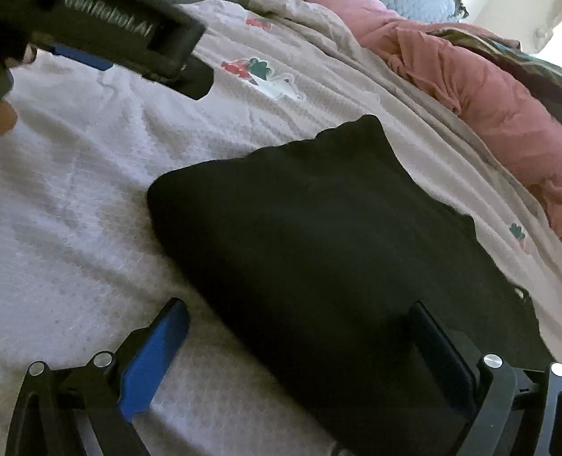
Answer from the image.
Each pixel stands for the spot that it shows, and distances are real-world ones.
distance between the spot at (201, 350) and the spot at (263, 45):
37.1 centimetres
farther item, the spot at (476, 88) vs the spot at (331, 376):
the spot at (476, 88)
range the spot at (476, 88) to the spot at (305, 189):
43.4 centimetres
